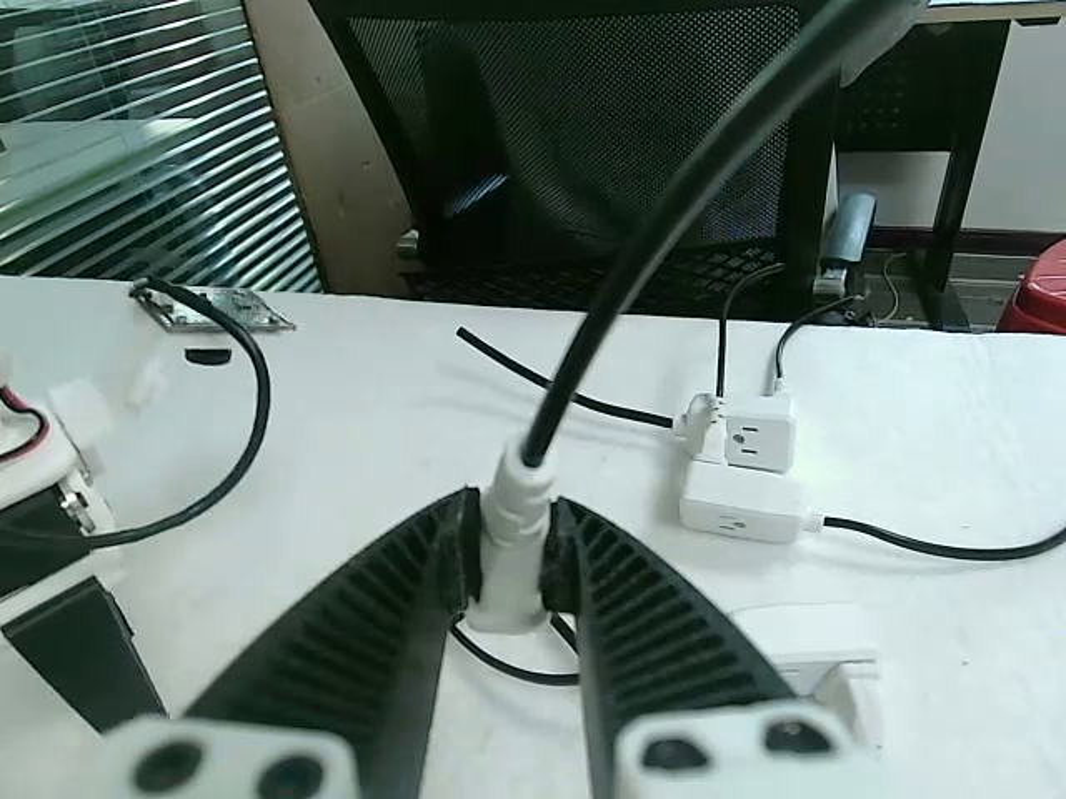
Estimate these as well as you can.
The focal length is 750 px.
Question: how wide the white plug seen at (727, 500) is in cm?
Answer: I'd put it at 2.8 centimetres.

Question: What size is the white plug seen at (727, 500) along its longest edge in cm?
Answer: Looks like 5.2 centimetres.

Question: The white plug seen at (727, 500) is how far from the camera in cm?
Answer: The camera is 29.9 centimetres from the white plug seen at (727, 500).

